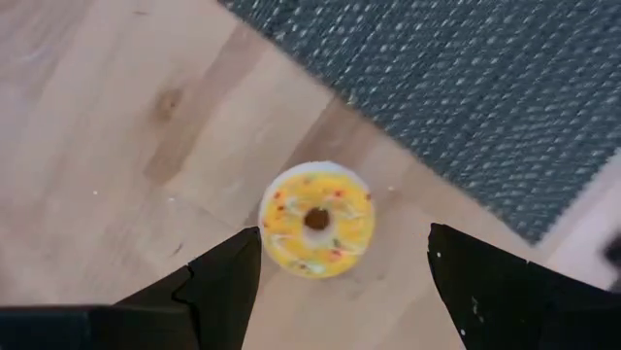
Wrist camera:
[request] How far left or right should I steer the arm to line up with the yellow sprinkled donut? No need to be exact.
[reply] 1 centimeter to the left
